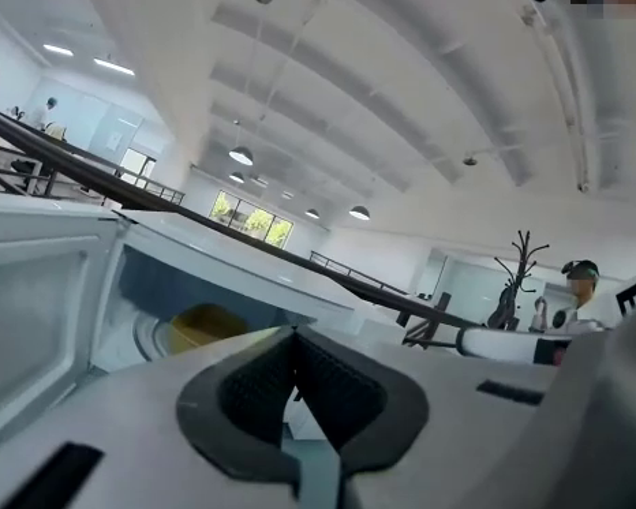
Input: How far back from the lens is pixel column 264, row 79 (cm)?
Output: Maybe 294.9 cm.
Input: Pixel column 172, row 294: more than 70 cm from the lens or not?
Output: no
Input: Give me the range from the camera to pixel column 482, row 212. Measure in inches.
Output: It's roughly 153.9 in from the lens.
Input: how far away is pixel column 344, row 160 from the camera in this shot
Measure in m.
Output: Depth: 4.854 m.
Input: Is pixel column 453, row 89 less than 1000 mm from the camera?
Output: no
